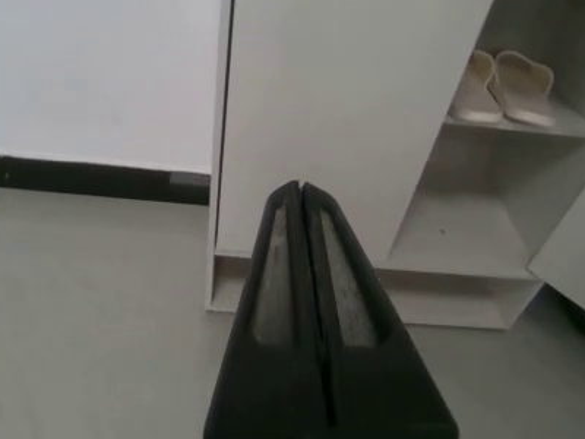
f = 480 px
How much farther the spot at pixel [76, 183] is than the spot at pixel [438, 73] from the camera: 0.426 meters.
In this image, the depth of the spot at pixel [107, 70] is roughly 0.838 meters.
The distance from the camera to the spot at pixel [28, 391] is 0.701 meters.
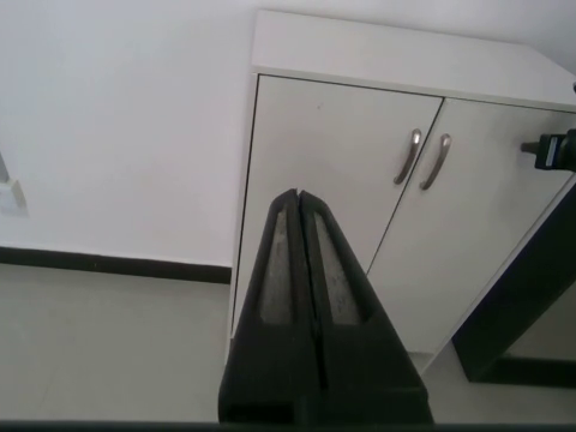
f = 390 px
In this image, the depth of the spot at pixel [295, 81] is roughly 0.546 meters.
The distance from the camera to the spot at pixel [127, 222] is 1.121 meters.
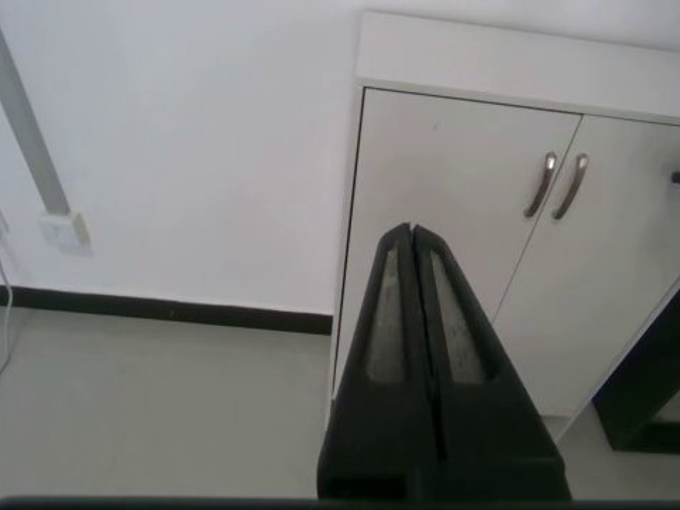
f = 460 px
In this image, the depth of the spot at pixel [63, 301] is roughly 1.299 meters.
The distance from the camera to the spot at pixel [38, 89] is 0.920 meters.
